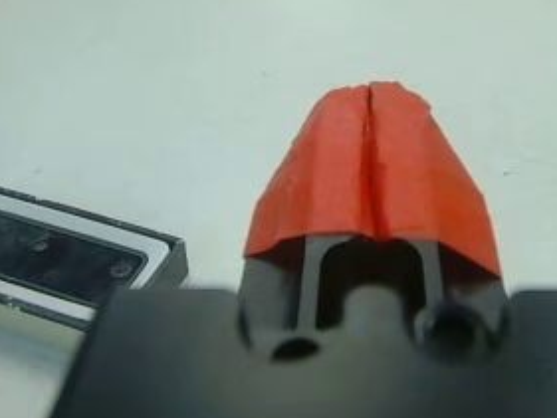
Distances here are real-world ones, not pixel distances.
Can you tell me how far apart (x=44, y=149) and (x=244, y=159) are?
0.107 meters

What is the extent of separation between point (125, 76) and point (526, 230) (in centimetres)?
26.0

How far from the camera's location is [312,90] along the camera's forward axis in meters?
0.374

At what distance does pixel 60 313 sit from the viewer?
236 millimetres

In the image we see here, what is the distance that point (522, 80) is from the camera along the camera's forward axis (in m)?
0.379

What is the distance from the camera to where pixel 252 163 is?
0.326 meters

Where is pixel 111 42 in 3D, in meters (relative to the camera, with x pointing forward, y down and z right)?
(0.415, -0.114, -0.113)

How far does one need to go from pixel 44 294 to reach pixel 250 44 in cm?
23.4

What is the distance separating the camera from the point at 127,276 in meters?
0.248

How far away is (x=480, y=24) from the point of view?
1.419 feet

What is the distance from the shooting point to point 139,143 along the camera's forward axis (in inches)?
13.35

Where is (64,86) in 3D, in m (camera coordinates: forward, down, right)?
(0.379, -0.076, -0.130)

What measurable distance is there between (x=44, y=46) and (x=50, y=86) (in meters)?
0.048

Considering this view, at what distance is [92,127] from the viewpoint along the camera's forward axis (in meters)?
0.350

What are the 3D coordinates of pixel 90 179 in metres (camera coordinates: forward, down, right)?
(0.319, -0.016, -0.095)

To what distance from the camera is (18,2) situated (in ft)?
1.494

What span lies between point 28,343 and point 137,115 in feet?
0.494

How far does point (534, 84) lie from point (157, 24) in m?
0.269
